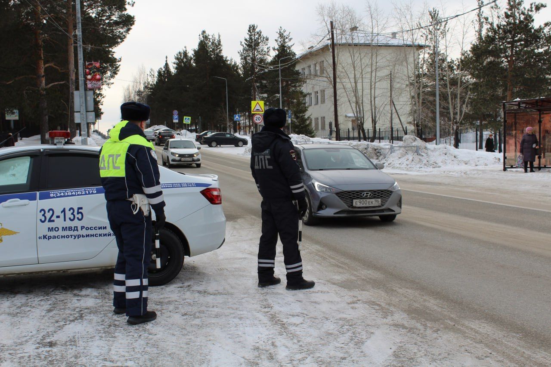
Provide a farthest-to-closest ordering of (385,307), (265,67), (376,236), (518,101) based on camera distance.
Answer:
(265,67)
(518,101)
(376,236)
(385,307)

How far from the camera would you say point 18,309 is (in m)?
5.16

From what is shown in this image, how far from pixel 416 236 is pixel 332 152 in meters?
3.15

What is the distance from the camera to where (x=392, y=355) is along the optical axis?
3.99 m

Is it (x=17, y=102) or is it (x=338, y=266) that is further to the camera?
(x=17, y=102)

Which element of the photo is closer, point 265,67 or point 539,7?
point 539,7

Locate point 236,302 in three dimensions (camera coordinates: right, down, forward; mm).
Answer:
(-378, 1140, 5344)

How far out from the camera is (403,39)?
45.2 metres

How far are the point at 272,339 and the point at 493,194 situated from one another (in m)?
12.7

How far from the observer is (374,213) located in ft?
32.4

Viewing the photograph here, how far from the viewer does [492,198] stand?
14320 millimetres

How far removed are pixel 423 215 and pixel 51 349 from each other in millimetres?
8584

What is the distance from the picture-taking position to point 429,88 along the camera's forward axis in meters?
53.0

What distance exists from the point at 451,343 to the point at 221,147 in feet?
170

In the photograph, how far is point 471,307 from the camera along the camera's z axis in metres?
5.15

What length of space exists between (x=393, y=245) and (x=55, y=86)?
41.6 meters

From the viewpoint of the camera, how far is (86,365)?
386 cm

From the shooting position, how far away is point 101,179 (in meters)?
4.77

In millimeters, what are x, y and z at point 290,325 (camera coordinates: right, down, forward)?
(124, 1186, 4648)

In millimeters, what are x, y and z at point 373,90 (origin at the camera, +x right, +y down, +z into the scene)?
(12397, -11877, 70812)

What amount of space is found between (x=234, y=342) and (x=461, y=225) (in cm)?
676

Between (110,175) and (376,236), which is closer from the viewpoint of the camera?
(110,175)

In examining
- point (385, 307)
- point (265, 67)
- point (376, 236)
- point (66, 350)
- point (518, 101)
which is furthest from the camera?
point (265, 67)
